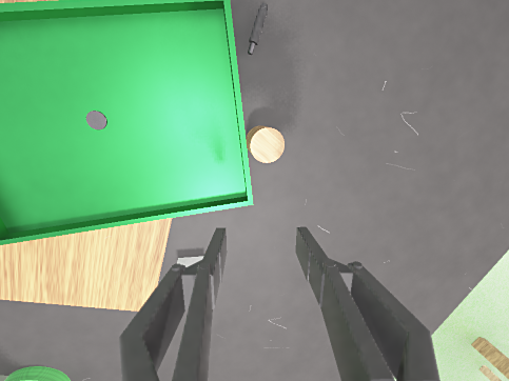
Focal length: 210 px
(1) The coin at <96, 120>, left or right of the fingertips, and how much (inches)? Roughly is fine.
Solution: 7 in left
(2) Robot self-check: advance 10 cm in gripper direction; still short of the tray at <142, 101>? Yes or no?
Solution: no
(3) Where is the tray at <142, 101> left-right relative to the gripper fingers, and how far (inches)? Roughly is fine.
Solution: 5 in left
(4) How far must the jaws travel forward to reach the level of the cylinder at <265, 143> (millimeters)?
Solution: 71 mm
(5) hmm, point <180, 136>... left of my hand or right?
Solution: left
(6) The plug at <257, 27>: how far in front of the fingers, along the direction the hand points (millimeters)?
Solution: 91 mm
